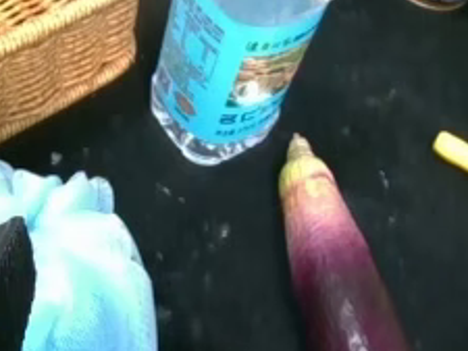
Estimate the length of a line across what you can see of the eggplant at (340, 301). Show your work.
Actual size ≈ 3.7 cm
Endpoints: (303, 313), (383, 289)
Apparent size = √((383 − 303)² + (313 − 289)²) = 84 px
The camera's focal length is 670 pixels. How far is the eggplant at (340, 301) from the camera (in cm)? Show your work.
Depth = focal length × actual size / apparent size = 670 × 3.7 / 84 = 29.5 cm
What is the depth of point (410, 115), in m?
0.396
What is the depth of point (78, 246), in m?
0.220
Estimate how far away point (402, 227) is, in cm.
36.0
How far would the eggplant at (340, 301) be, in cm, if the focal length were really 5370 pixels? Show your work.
Depth = focal length × actual size / apparent size = 5370 × 3.7 / 84 = 236.5 cm
